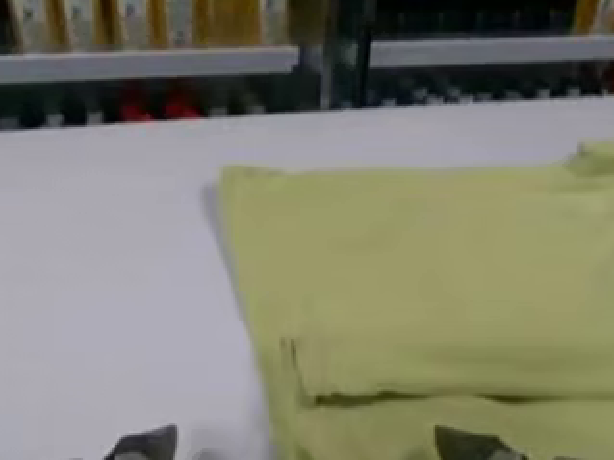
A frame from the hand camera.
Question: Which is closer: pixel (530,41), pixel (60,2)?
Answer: pixel (60,2)

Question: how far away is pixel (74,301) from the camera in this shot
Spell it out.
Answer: thirty-one centimetres

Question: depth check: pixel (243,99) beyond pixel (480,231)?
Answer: yes

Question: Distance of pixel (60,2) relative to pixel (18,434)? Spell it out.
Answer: eighty-five centimetres

